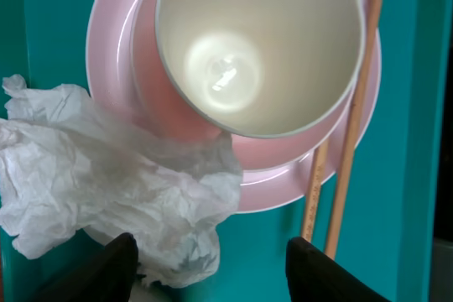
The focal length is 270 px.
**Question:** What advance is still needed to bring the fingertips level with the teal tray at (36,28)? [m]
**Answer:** 0.113

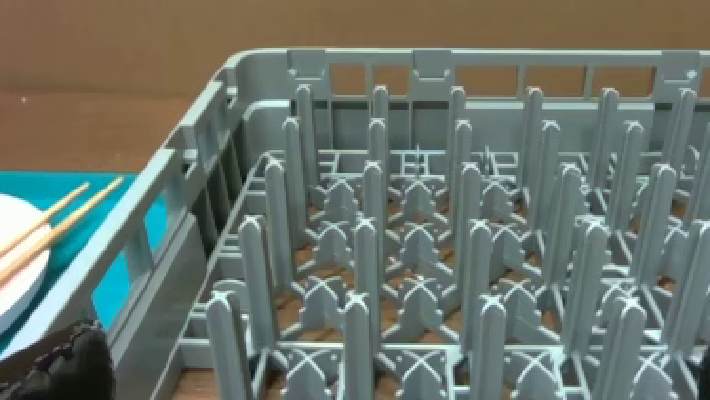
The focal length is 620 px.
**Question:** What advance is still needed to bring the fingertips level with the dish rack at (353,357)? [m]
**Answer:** 0.111

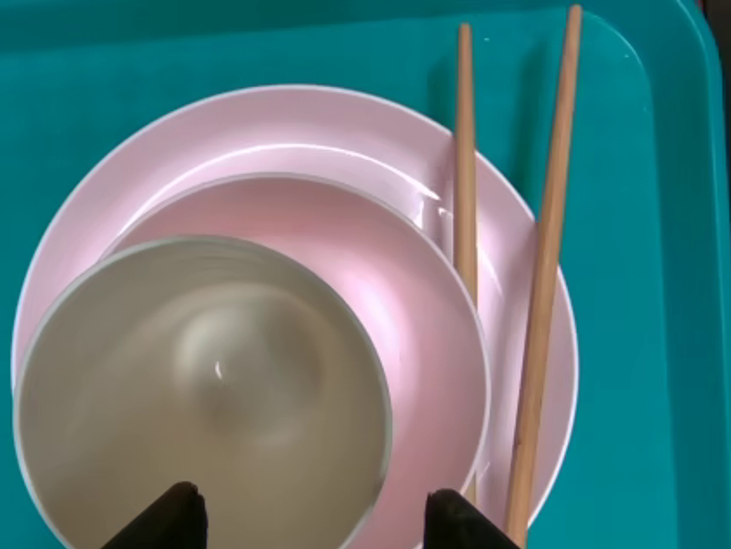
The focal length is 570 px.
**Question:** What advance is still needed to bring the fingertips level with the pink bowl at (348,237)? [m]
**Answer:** 0.095

